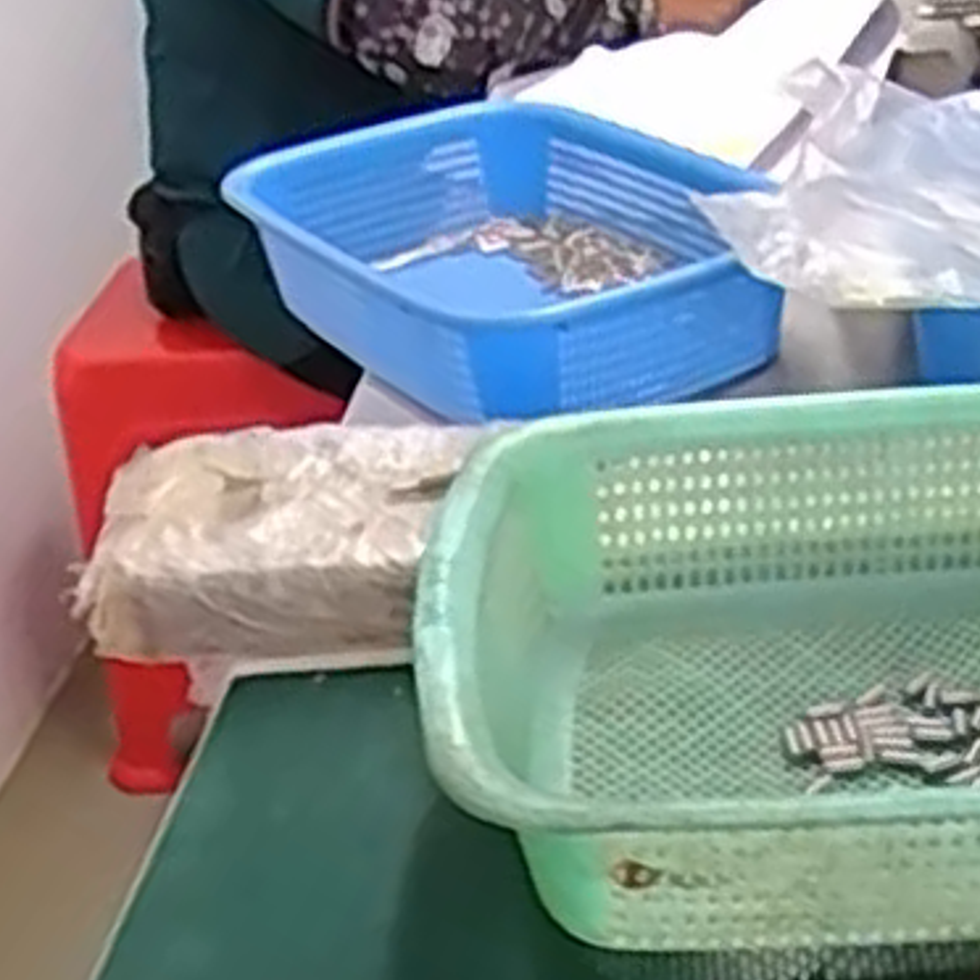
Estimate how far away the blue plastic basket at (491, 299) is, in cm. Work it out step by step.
Endpoints: (257, 243), (766, 183)
Physical span: about 25.5 cm
Span in the image = sqrt((766 - 257)^2 + (243 - 183)^2) = 513 px
Focal length: about 1570 px
Depth = focal length * physical span / span in the image = 1570 * 25.5 / 513 = 78.0 cm
